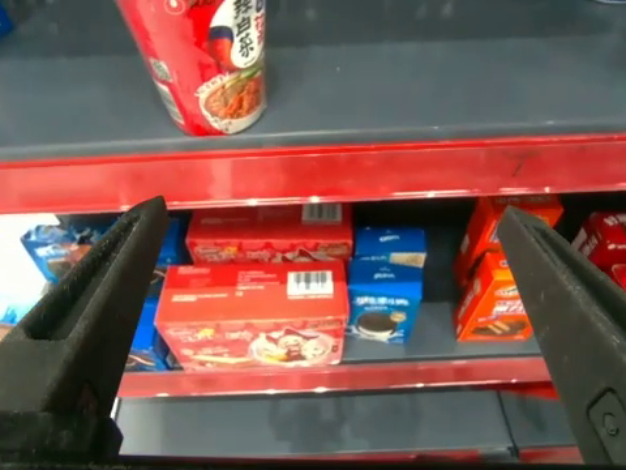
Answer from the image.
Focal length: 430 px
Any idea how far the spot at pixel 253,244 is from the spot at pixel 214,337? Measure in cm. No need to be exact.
~13 cm
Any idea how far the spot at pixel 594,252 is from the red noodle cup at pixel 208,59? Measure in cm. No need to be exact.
~58 cm
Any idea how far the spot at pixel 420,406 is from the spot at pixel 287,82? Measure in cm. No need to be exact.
~83 cm
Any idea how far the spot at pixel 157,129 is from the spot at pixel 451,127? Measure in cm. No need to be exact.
~21 cm
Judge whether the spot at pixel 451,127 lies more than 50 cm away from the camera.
no
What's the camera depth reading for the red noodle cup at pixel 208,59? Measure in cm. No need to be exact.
~26 cm
